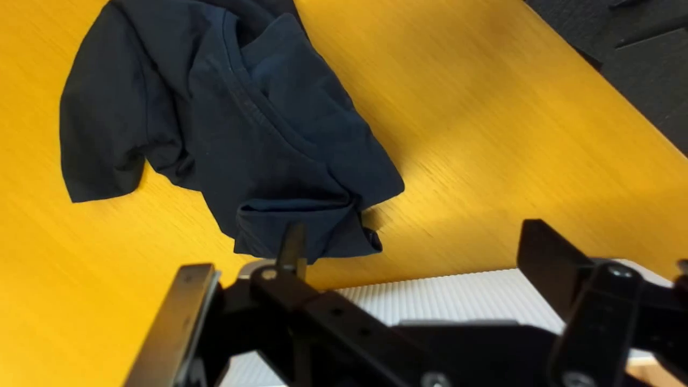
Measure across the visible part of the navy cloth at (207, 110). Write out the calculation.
Physical size ≈ 30.9 cm
Edges: (72, 68), (396, 170)
Size in the image = √((396 − 72)² + (170 − 68)²) = 340 px
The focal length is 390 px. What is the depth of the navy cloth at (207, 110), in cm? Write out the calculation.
Distance from the camera = focal length × physical size / size in the image = 390 × 30.9 / 340 = 35.4 cm
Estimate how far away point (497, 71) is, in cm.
35.6
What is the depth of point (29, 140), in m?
0.425
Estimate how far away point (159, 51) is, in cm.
34.6
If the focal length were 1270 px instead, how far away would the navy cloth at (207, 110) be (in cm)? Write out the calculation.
Distance from the camera = focal length × physical size / size in the image = 1270 × 30.9 / 340 = 115.4 cm
